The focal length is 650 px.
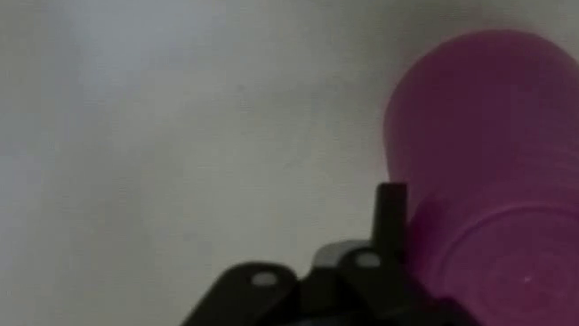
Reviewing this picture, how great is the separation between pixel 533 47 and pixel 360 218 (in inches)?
3.59

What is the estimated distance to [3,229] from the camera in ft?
0.88

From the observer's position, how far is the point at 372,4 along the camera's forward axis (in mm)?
215

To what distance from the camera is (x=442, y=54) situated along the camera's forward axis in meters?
0.21

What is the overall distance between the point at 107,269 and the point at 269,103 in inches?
3.76

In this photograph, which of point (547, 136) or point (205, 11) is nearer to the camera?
point (547, 136)

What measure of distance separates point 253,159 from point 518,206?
12.3 centimetres

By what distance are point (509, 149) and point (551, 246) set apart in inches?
1.02

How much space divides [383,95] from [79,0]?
0.10 metres

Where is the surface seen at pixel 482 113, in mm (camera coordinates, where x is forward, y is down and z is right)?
(170, -13, 52)

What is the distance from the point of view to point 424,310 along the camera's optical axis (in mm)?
98

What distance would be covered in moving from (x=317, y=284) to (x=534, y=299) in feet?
0.19

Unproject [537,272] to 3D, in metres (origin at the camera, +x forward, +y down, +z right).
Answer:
(0.146, 0.026, 0.058)

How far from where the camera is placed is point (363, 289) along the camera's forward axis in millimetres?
113

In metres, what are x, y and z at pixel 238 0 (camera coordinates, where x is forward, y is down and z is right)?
(0.221, -0.054, -0.016)

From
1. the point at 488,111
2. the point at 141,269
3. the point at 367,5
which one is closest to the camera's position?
the point at 488,111

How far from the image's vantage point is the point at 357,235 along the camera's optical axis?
25.1cm

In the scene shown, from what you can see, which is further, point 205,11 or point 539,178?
point 205,11

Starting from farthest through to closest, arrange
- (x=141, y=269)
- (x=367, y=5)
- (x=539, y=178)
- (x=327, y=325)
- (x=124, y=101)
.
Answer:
(x=141, y=269) > (x=124, y=101) > (x=367, y=5) > (x=539, y=178) > (x=327, y=325)

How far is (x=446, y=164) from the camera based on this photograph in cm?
16.0

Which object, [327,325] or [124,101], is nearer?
[327,325]

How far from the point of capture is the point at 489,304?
0.15 meters

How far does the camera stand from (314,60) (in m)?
0.23
